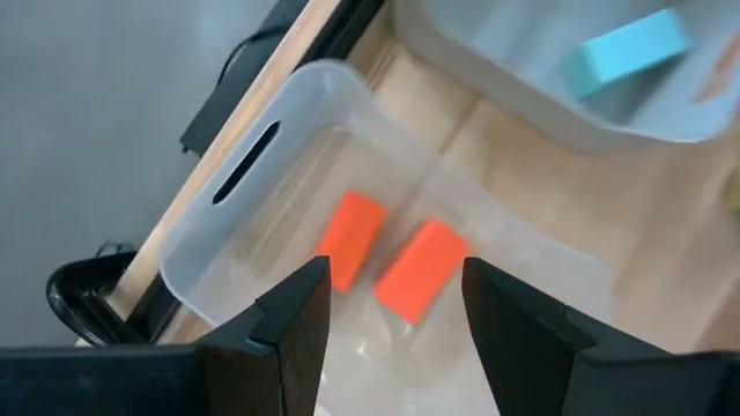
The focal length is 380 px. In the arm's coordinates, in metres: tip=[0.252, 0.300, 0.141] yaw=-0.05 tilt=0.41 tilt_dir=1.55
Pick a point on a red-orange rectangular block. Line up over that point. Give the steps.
Red-orange rectangular block: at (353, 229)
Going straight down, the gripper lands at: (391, 251)
Error right in the picture ≈ -0.025 m
Error up in the picture ≈ 0.015 m
Picture right, in the arm's axes = (cos(yaw), sin(yaw)) = (cos(-0.05), sin(-0.05)) = (0.999, -0.050)
Picture up, in the arm's axes = (-sin(yaw), cos(yaw)) = (0.050, 0.999)
Move = error right * picture right + error up * picture up = -0.025 * (0.999, -0.050) + 0.015 * (0.050, 0.999) = (-0.024, 0.016) m
New position = tip + move = (0.252, 0.300) + (-0.024, 0.016) = (0.228, 0.316) m
Distance to move = sqrt((-0.024)^2 + 0.016^2) = 0.029 m
Lined up already (within 0.02 m)? 0.029 >= 0.02, so no
